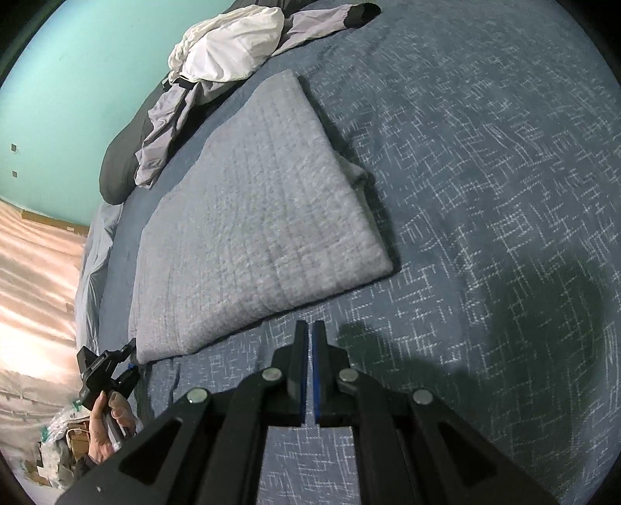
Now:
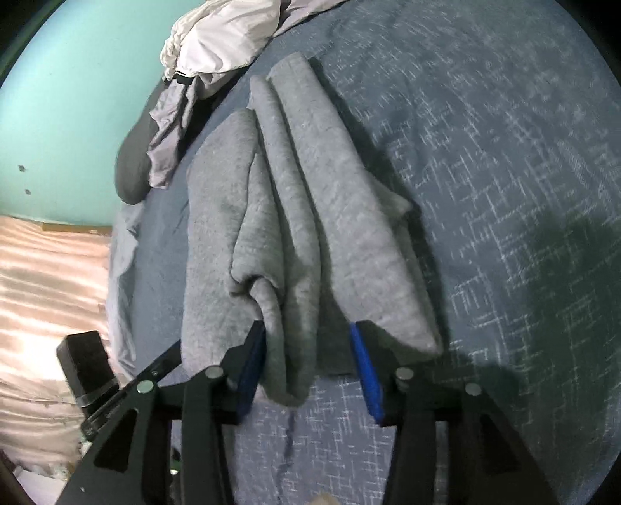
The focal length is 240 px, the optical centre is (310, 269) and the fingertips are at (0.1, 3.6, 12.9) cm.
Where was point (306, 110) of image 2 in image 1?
[291, 110]
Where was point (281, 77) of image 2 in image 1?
[273, 86]
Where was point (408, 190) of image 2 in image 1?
[366, 166]
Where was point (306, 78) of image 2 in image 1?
[293, 88]
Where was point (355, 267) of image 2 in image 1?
[317, 206]
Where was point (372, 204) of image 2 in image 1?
[332, 160]
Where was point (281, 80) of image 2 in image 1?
[272, 88]
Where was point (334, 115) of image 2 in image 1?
[313, 113]
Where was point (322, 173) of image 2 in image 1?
[298, 150]
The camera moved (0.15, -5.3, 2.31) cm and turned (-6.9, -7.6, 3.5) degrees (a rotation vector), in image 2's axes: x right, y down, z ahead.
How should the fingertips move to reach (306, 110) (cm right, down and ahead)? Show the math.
In image 1: (291, 110)
Lens distortion: too large to triangulate
Estimated depth ≈ 15.1 cm
Right of the camera ≈ -0.3 cm
Down from the camera ≈ -11.9 cm
From the fingertips = (right, down, depth) - fingertips = (-0.3, -11.9, 15.1) - (0.1, 3.6, 12.9) = (-0.4, -15.5, 2.2) cm
Would the fingertips close on that exact spot? no
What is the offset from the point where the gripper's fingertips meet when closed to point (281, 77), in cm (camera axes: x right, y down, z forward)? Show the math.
In image 1: (273, 86)
Lens distortion: too large to triangulate
Estimated depth ≈ 17.9 cm
Right of the camera ≈ -2.8 cm
Down from the camera ≈ -18.9 cm
From the fingertips = (right, down, depth) - fingertips = (-2.8, -18.9, 17.9) - (0.1, 3.6, 12.9) = (-2.9, -22.5, 5.0) cm
Would the fingertips close on that exact spot? no
